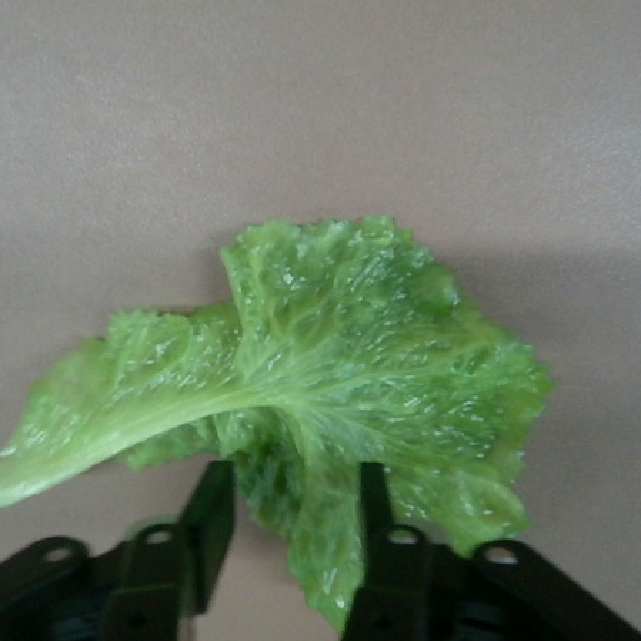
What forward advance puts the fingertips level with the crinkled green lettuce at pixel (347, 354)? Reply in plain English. Along where the gripper points, the separation between its tips and the crinkled green lettuce is 10 mm.
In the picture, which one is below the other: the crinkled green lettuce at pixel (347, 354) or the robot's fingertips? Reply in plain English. In the picture, the robot's fingertips are below the crinkled green lettuce at pixel (347, 354).
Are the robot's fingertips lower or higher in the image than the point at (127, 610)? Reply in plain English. The robot's fingertips are higher in the image.
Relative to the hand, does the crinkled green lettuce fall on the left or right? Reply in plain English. In the photo, the crinkled green lettuce is found to the right of the gripper.
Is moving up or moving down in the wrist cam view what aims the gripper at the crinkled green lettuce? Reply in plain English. For pointing at the crinkled green lettuce, the required shift in the wrist image is up.
